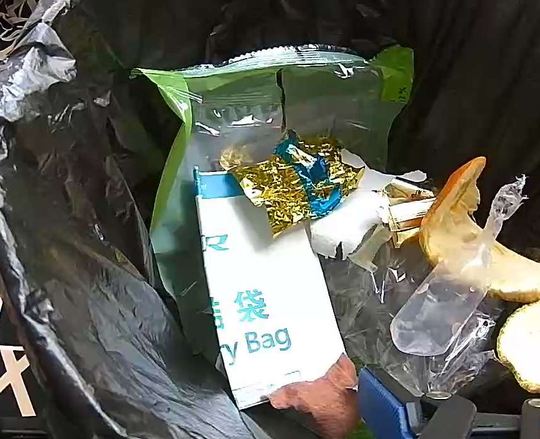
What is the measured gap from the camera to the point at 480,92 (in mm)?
243

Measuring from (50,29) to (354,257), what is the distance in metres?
0.17

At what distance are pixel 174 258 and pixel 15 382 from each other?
6.33 inches

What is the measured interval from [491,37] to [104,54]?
196 millimetres

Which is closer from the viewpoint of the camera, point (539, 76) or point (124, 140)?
point (124, 140)

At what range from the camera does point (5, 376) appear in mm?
269

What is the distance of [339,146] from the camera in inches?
10.00

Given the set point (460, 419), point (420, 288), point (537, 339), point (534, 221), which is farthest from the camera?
point (534, 221)

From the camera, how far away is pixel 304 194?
236 mm

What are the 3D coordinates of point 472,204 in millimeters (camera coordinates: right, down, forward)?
(98, -9, 215)

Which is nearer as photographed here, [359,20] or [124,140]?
[124,140]

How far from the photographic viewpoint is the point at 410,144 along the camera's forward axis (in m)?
0.28

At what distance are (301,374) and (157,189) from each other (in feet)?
0.34

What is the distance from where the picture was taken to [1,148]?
88 mm

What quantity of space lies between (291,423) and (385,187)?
13.0 cm

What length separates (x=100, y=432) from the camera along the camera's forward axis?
0.07 meters

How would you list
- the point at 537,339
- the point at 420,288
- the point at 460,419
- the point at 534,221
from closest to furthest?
the point at 460,419 → the point at 537,339 → the point at 420,288 → the point at 534,221

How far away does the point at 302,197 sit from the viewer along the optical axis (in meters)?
0.23

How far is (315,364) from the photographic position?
0.673ft

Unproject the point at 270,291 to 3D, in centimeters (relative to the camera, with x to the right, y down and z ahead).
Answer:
(0.0, 3.3, 22.0)

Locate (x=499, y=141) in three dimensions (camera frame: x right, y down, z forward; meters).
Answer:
(0.131, -0.047, 0.246)

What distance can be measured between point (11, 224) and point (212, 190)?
0.15 meters

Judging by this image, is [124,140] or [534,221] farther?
[534,221]
